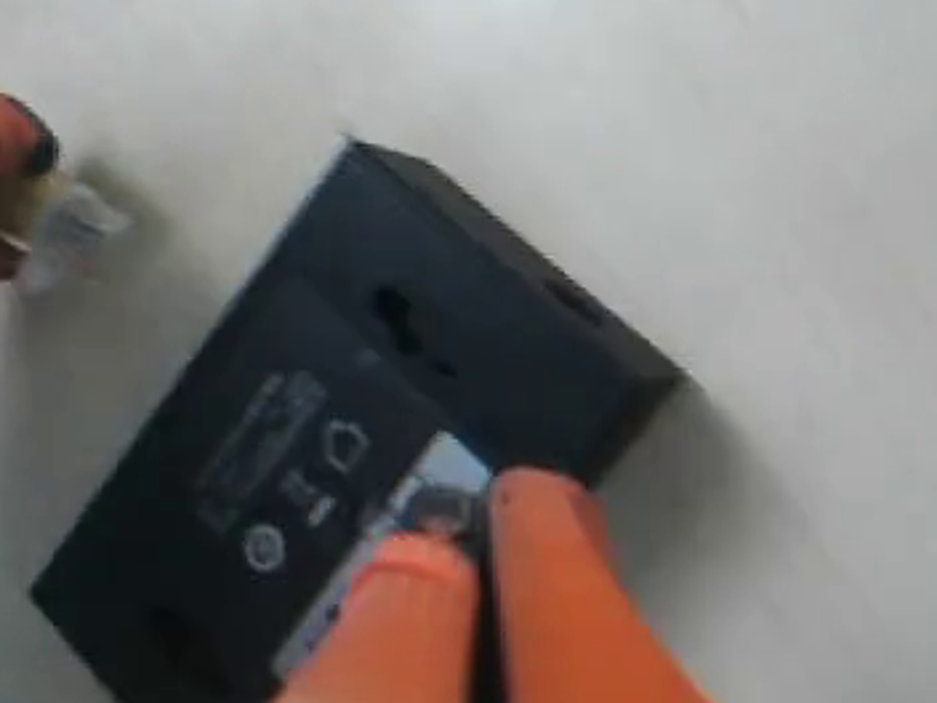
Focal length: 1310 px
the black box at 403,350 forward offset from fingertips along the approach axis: 1.5 inches
